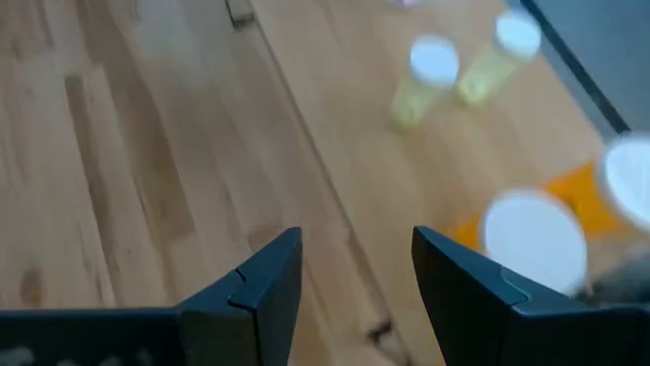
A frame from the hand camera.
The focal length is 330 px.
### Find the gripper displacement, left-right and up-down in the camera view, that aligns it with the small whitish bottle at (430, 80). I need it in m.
0.039 m to the right, 0.046 m up.

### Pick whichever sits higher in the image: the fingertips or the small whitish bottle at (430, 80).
The small whitish bottle at (430, 80).

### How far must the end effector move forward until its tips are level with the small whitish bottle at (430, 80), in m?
0.079 m.

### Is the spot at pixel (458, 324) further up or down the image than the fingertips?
Down.

